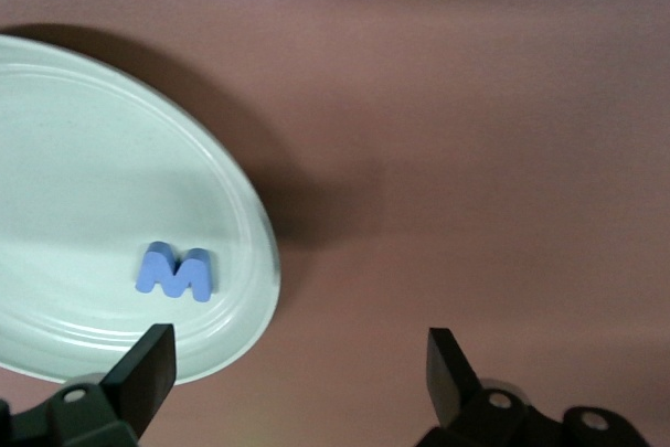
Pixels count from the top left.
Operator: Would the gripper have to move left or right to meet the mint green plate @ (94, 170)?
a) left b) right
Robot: a
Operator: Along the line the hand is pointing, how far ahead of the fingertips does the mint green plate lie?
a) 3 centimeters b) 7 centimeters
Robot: a
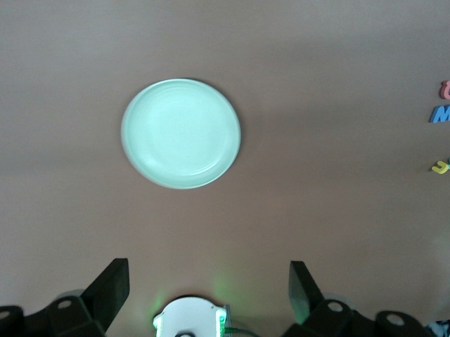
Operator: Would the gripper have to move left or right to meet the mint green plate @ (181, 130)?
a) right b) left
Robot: b
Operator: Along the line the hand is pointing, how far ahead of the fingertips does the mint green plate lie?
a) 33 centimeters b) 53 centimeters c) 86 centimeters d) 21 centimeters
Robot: a
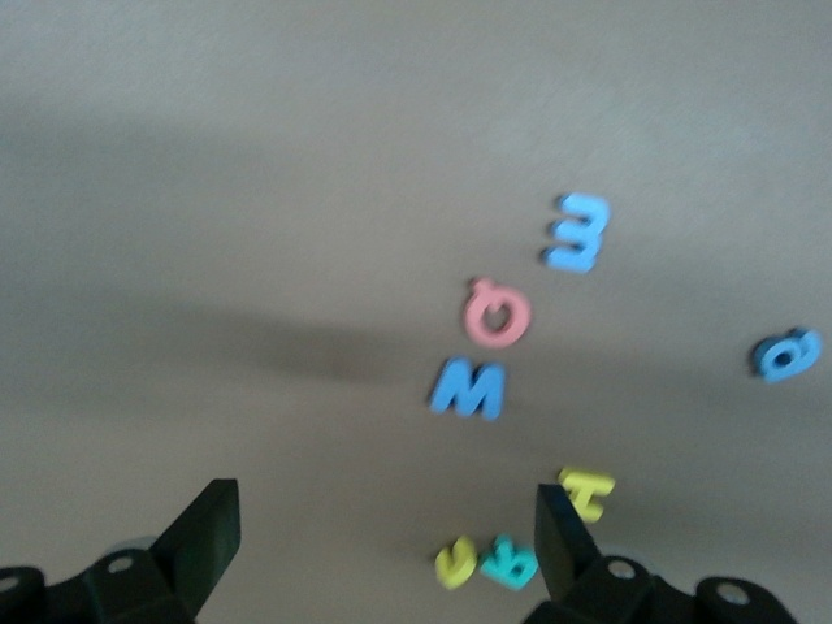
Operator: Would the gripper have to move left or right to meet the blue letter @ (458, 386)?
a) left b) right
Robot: b
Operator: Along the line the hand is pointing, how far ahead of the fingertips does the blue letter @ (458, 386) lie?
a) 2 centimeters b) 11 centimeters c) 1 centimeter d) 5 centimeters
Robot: b
